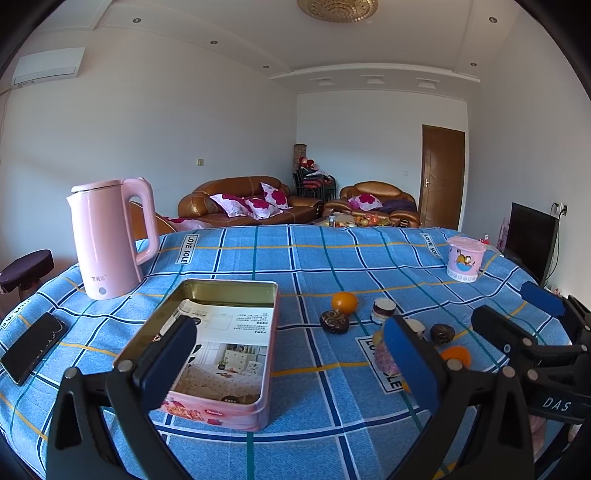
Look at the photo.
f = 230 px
- the pink tin box at pixel (236, 288) camera depth: 324 millimeters
- farther one between the pink kettle at pixel (107, 236) and the pink lidded tub at pixel (465, 259): The pink lidded tub
- the spot at pixel (263, 364) z-depth: 226 millimeters
- range to the spot at pixel (326, 88): 3640 millimeters
- sensor-to-spot at pixel (386, 264) distance: 473 millimeters
- nearer item, the spot at pixel (236, 429) vs the spot at pixel (428, 170): The spot at pixel (236, 429)
- nearest to cam (the spot at pixel (314, 193)|the spot at pixel (460, 256)): The spot at pixel (460, 256)
- point-to-point distance the pink tin box at pixel (236, 288)–the pink lidded tub at pixel (465, 259): 464 millimeters
